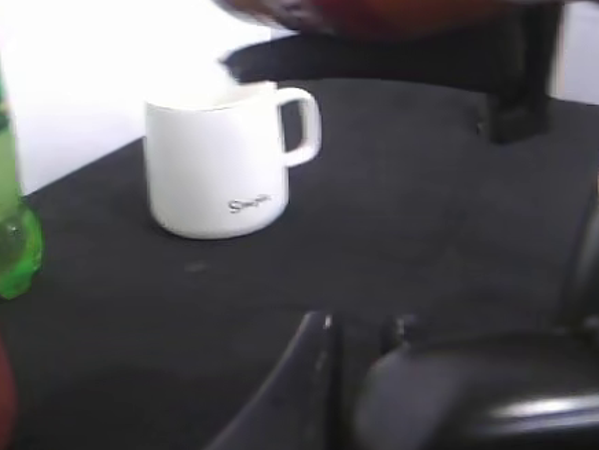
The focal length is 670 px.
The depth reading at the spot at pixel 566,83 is 63 centimetres.
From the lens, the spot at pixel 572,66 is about 62 centimetres away.
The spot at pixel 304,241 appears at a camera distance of 42 centimetres.
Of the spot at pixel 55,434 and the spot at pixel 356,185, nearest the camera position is the spot at pixel 55,434.
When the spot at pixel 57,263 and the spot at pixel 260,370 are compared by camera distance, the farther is the spot at pixel 57,263.
